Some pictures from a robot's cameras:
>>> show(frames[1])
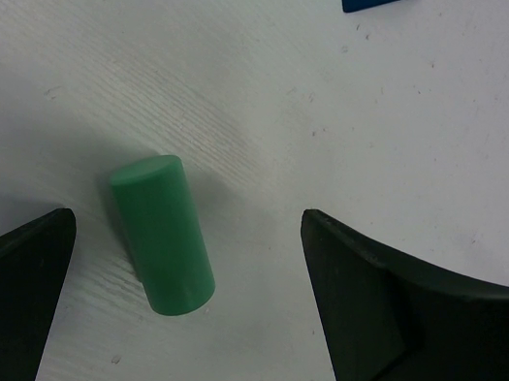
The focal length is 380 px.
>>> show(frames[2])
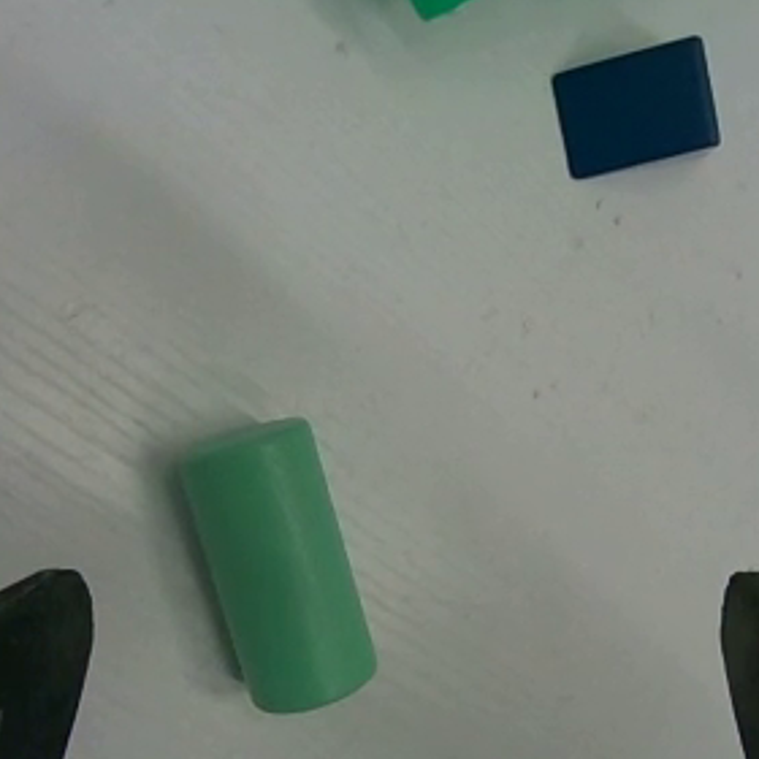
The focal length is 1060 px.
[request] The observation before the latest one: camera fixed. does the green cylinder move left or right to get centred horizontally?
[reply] Right.
